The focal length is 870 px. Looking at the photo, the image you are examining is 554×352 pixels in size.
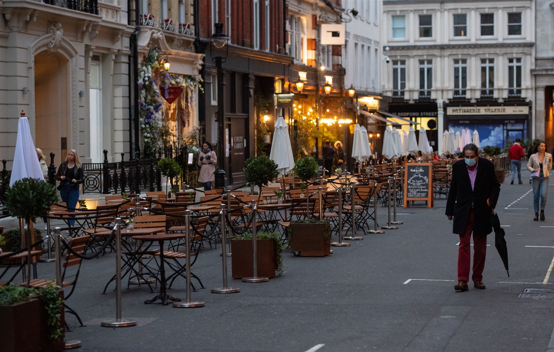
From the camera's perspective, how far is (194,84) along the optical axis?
30859 mm

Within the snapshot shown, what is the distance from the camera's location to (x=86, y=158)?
24.7 m

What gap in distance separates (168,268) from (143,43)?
49.3 feet

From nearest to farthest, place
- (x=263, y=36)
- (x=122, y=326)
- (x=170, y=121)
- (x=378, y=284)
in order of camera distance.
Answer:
1. (x=122, y=326)
2. (x=378, y=284)
3. (x=170, y=121)
4. (x=263, y=36)

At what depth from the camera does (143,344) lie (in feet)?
27.6

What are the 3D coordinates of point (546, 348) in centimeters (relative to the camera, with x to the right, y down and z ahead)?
(248, 159, 798)

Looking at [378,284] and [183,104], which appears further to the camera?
[183,104]

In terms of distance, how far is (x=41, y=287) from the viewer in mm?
8195

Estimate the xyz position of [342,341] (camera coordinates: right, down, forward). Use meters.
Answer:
(0.63, 1.59, 8.34)

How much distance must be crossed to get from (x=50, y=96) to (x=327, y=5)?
23828 millimetres

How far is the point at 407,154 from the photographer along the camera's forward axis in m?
44.4

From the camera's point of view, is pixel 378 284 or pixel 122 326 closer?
pixel 122 326

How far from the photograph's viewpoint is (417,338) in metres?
8.42

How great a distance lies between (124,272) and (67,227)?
3.28 m

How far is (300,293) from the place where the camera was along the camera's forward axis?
1102 cm

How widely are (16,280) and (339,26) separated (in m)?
33.7

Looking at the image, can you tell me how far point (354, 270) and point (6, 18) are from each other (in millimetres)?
12760

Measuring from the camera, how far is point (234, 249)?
1221 cm

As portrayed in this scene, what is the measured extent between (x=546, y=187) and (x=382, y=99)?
36.6 m

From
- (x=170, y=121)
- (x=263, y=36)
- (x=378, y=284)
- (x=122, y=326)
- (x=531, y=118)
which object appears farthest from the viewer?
(x=531, y=118)

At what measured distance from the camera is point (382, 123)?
5653 cm

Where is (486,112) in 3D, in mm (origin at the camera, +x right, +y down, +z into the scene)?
(16485, -4987, 68188)

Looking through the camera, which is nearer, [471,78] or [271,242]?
[271,242]
